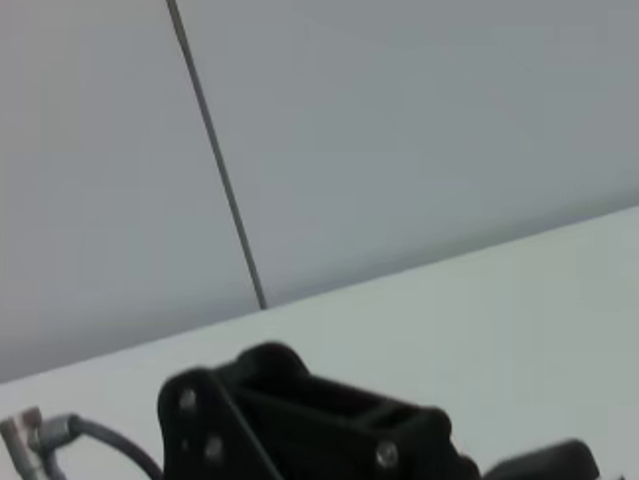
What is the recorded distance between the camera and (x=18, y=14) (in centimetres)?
62.4

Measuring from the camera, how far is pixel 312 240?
697 millimetres

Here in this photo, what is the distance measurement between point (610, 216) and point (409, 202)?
0.409 feet

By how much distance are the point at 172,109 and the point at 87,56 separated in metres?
0.051

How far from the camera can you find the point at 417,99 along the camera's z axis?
2.196 feet

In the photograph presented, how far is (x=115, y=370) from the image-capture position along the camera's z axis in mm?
682

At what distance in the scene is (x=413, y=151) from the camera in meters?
0.683

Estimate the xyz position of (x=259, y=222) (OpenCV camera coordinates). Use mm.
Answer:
(-34, -10, 688)

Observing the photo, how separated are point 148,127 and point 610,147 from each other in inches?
10.55

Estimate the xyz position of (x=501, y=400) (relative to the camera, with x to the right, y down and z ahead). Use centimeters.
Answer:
(8.8, 7.7, 57.1)

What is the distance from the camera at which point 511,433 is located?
547 millimetres

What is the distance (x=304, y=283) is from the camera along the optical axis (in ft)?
2.326

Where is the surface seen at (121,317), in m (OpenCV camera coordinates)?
(-0.114, 0.045, 0.705)

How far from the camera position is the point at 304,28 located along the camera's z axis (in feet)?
2.112

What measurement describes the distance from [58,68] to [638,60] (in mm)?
321

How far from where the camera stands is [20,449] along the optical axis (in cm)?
18.6

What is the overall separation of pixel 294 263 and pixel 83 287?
0.391ft

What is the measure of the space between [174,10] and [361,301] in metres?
0.190
